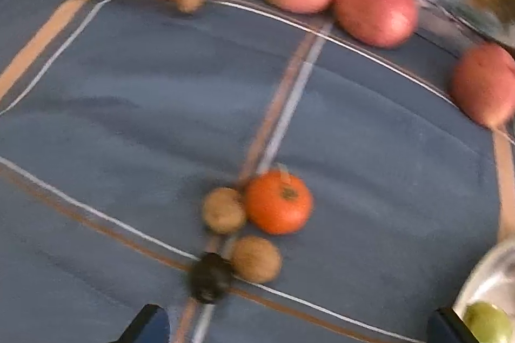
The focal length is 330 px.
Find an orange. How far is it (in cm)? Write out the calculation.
Position in the image: (278, 201)
Edges: (247, 185), (307, 219)
Apparent size = √((307 − 247)² + (219 − 185)²) = 69 px
Real size ≈ 3.8 cm
Depth = focal length × real size / apparent size = 330 × 3.8 / 69 = 18.2 cm
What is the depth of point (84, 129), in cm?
18.2
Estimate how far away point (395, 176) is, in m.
0.23
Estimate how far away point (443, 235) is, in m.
0.22
